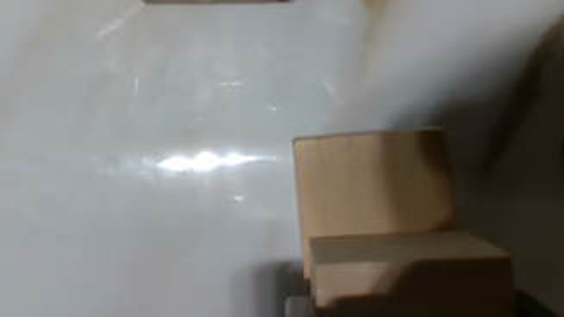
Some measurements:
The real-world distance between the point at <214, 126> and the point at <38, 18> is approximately 7.7 cm.
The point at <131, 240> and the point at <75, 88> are 6.0 cm apart.
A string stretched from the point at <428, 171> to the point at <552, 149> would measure 7.4 cm.
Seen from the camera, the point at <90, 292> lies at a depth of 29.2 cm.
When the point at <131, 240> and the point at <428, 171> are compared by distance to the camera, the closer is the point at <428, 171>.
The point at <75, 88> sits 29.0 cm from the camera.
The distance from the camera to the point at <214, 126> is 28.9 cm.
